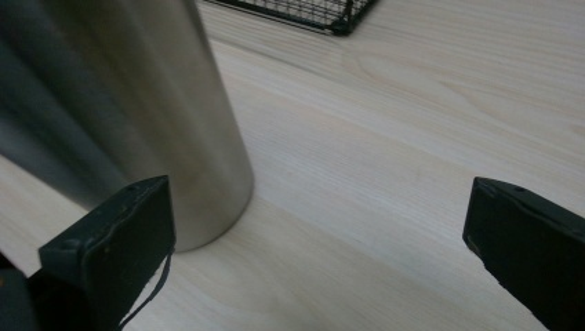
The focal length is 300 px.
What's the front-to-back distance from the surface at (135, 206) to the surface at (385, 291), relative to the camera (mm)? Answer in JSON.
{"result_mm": 84}
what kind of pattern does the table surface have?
it has a pale, streaky wood grain pattern.
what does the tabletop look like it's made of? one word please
wood
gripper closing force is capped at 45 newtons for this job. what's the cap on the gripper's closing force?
the closing force is capped at 45 newtons.
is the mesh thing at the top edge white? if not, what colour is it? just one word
black
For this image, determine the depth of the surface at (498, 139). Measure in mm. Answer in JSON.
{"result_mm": 196}
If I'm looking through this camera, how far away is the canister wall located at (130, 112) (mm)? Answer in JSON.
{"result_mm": 94}
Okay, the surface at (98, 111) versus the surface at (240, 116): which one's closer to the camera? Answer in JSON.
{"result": "surface at (98, 111)"}
